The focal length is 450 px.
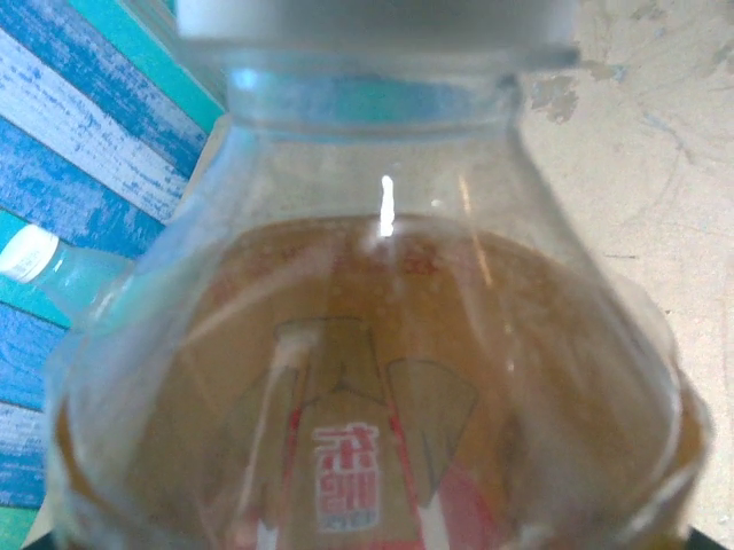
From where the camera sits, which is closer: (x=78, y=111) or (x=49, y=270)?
(x=49, y=270)

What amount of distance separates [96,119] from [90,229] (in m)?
0.153

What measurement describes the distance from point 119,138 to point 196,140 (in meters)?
0.131

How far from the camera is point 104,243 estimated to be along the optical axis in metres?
0.589

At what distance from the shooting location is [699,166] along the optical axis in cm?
30.3

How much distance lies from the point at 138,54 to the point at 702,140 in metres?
0.715

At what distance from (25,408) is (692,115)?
694mm

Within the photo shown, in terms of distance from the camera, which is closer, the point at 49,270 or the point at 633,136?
the point at 49,270

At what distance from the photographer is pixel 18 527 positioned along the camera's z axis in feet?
1.559

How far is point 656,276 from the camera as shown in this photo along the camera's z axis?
0.924ft

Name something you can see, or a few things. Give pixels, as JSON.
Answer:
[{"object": "cap", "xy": [379, 21]}, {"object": "amber bottle", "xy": [367, 400]}]

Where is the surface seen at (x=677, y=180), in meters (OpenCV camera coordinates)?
(0.213, -0.066, 0.306)

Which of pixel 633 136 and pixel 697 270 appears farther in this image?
pixel 633 136

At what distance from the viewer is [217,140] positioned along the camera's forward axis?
718 mm

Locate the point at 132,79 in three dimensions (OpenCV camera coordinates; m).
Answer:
(-0.347, -0.287, 0.649)

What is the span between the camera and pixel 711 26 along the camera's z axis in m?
0.354

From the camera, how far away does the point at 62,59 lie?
0.571 metres

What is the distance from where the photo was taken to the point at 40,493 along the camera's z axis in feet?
1.620
